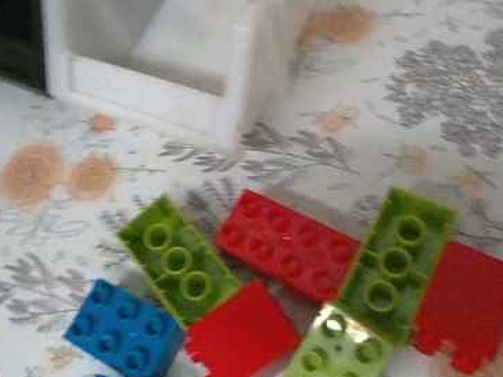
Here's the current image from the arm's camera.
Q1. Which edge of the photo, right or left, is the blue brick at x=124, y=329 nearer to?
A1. Left

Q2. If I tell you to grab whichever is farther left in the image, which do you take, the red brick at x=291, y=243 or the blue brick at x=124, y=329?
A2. The blue brick

